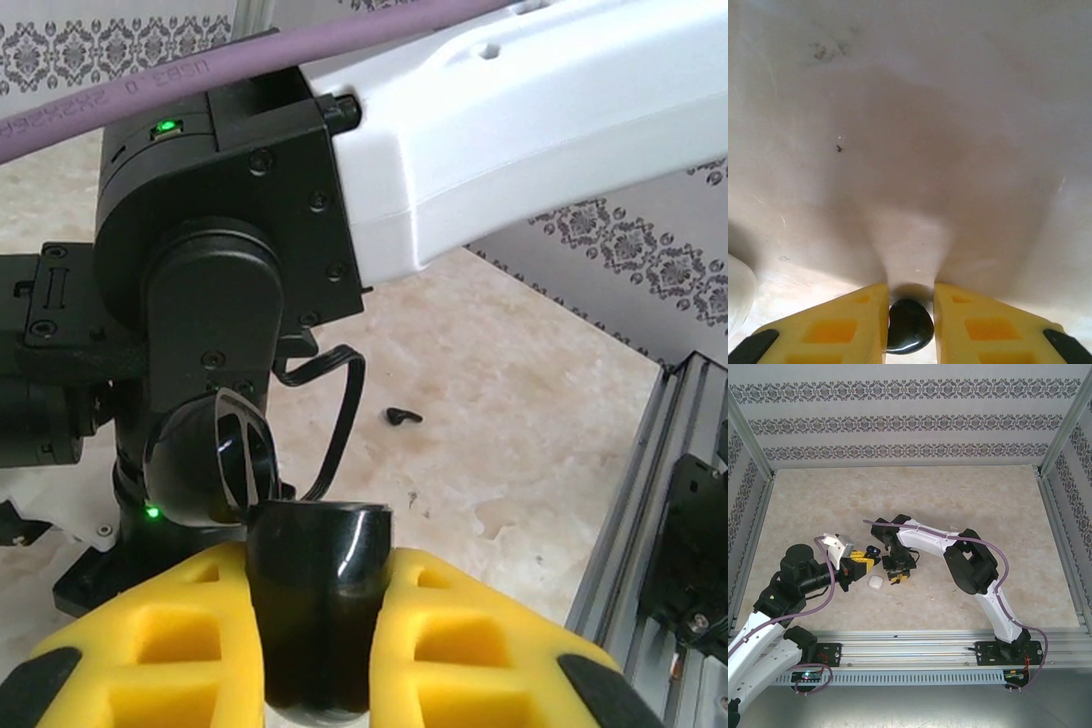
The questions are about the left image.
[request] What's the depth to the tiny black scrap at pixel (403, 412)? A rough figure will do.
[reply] approx. 49 cm
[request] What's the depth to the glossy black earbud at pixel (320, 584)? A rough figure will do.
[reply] approx. 7 cm
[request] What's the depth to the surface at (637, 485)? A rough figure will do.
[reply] approx. 54 cm
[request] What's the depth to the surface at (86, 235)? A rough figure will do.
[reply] approx. 54 cm
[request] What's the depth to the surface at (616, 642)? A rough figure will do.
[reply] approx. 41 cm
